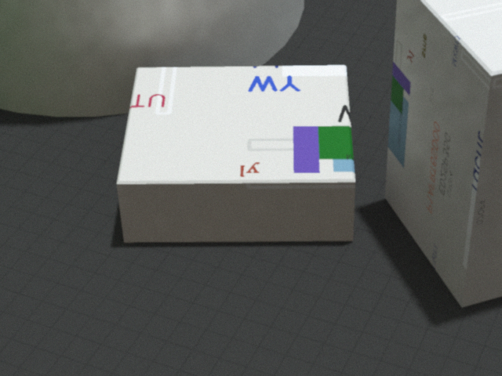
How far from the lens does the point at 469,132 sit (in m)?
0.354

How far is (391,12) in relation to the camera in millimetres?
545

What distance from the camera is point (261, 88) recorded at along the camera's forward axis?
44.7 cm

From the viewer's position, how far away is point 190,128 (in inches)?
16.85

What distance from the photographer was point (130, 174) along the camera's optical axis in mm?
407

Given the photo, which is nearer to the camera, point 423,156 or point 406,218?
point 423,156

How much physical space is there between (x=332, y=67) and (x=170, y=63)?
69mm

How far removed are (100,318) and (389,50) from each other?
0.201 m

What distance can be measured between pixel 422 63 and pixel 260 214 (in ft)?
0.267

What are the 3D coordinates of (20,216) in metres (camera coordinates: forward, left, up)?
(0.436, 0.087, -0.011)

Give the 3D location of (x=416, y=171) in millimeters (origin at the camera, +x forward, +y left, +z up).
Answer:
(402, -58, 6)

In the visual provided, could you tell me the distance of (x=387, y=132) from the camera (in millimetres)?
471

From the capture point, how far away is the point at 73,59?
1.531 ft

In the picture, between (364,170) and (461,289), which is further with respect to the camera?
(364,170)

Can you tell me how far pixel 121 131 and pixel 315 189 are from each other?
0.108 m

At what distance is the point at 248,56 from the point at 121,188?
4.75 inches

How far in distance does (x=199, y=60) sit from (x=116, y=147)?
5.2 cm

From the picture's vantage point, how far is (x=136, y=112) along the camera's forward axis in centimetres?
43.7

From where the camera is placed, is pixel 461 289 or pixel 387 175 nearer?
pixel 461 289

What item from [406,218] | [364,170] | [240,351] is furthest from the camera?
[364,170]

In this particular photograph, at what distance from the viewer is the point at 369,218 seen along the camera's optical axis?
16.93 inches

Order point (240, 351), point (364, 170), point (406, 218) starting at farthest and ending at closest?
1. point (364, 170)
2. point (406, 218)
3. point (240, 351)

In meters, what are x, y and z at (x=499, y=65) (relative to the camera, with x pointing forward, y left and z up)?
(0.334, -0.072, 0.036)
